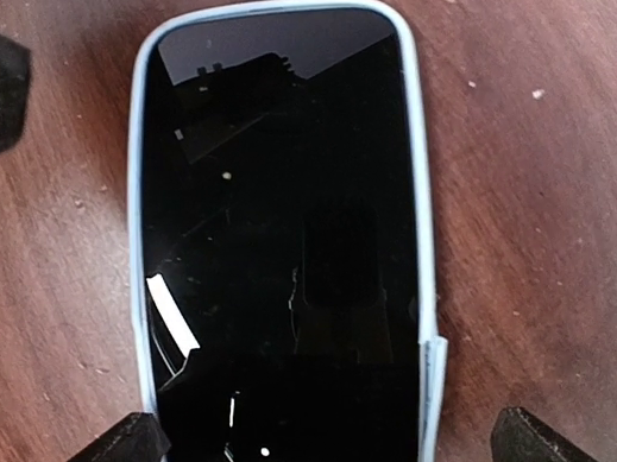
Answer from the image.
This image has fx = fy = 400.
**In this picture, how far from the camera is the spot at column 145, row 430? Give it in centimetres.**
That's 8.6 cm.

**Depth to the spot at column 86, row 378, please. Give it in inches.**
Around 4.4 in.

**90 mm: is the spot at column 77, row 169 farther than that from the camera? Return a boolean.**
True

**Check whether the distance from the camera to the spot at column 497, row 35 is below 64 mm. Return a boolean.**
False

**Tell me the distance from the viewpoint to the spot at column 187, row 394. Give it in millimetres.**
Around 101 mm.

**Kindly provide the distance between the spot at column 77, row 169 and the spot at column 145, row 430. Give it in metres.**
Just about 0.079 m.

